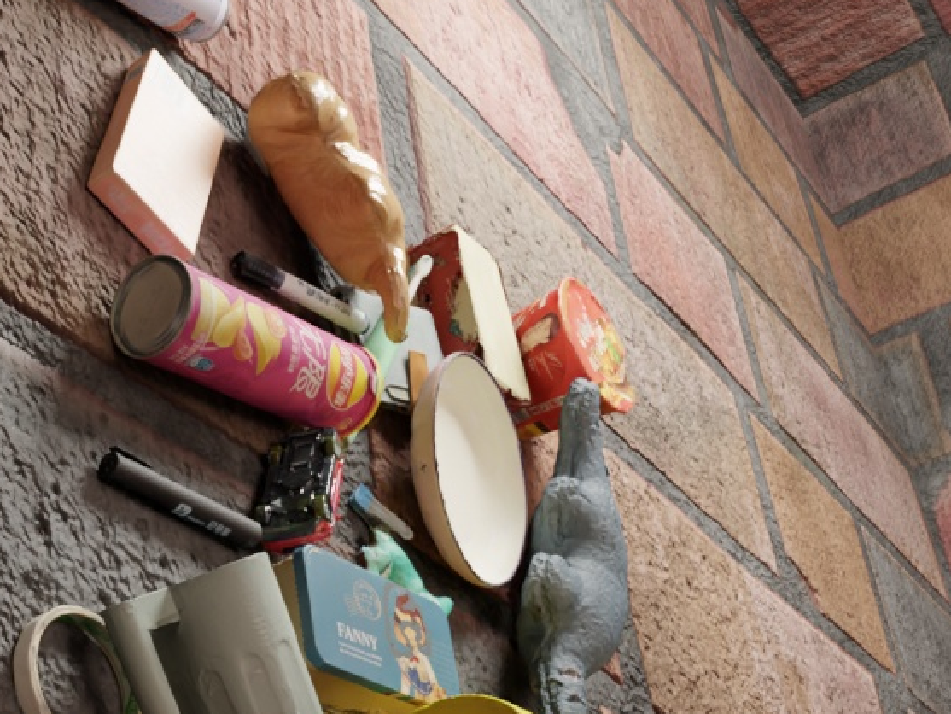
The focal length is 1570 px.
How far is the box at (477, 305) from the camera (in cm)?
139.2
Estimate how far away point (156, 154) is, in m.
1.08
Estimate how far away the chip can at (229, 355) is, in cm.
105.8
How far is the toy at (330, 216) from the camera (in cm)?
121.8
